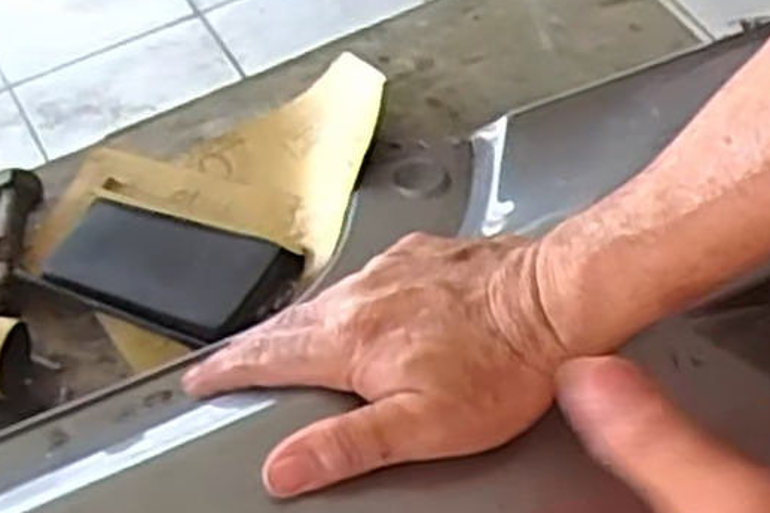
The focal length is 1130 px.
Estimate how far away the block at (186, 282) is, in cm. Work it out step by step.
Edges: (72, 229), (276, 312)
True span ~ 12.3 cm
Apparent span = sqrt((276 - 72)**2 + (312 - 229)**2) = 220 px
Depth = focal length * true span / apparent span = 1130 * 12.3 / 220 = 63.2 cm
